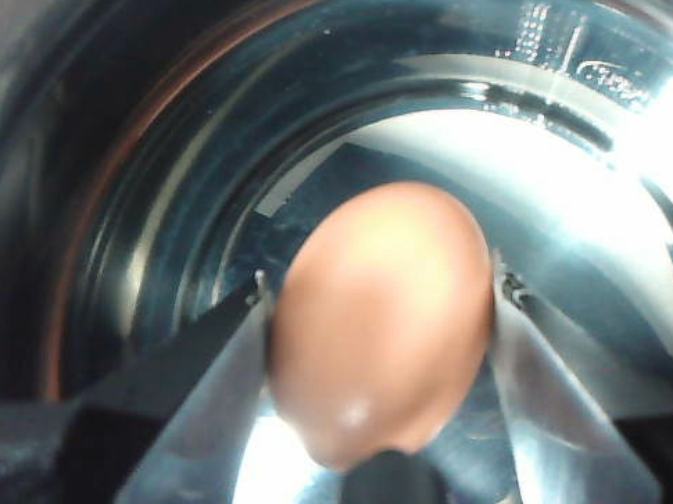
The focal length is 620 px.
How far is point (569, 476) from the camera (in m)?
0.099
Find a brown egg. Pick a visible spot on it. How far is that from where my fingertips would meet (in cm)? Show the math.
Where the fingertips would meet: at (381, 289), depth ≈ 13.4 cm
Brown egg: at (380, 322), depth ≈ 11.7 cm
Forward = object depth - fingertip depth = 11.7 - 13.4 = -1.7 cm
Right of the fingertips ≈ 0.0 cm
Down from the fingertips ≈ 0.3 cm
Total distance = √(forward² + right² + down²) = √((-1.7)² + 0.0² + 0.3²) = 1.7 cm
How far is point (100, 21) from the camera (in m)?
0.119
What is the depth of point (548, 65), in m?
0.161
